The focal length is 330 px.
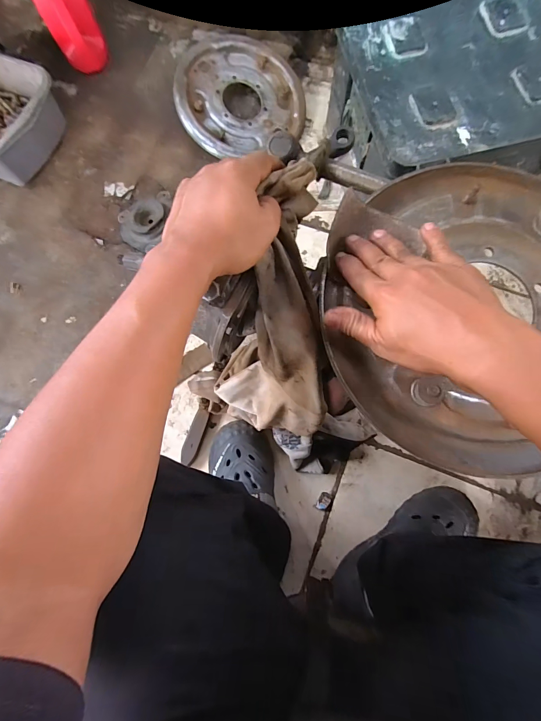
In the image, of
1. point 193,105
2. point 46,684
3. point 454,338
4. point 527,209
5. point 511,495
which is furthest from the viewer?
point 193,105

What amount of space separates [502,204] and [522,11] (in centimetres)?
51.8

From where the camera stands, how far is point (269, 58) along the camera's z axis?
2.463 feet

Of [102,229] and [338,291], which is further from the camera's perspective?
[102,229]

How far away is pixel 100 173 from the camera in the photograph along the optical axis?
29.96 inches

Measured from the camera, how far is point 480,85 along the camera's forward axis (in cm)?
54.7

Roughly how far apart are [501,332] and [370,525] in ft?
1.66

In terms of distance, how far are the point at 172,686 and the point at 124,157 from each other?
36.29 inches

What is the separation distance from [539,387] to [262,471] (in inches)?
17.93

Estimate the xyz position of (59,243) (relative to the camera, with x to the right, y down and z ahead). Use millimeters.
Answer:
(-464, -257, 730)

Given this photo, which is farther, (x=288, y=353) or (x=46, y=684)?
(x=288, y=353)

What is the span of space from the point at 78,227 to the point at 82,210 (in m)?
0.04

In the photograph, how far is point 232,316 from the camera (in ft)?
1.08

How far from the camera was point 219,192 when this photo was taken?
24.6 cm

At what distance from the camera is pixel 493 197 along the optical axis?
329mm

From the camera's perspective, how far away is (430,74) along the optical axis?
0.56 m

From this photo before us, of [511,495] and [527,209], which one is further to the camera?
[511,495]

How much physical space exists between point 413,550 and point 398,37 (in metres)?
0.81

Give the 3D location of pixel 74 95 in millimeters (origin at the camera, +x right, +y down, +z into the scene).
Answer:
(-465, -629, 786)

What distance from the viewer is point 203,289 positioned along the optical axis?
0.802 feet

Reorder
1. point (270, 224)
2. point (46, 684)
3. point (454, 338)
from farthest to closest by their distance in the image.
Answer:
point (270, 224) → point (454, 338) → point (46, 684)

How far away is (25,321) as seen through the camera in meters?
0.69

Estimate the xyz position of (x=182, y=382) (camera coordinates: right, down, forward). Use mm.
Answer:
(-179, 45, 674)
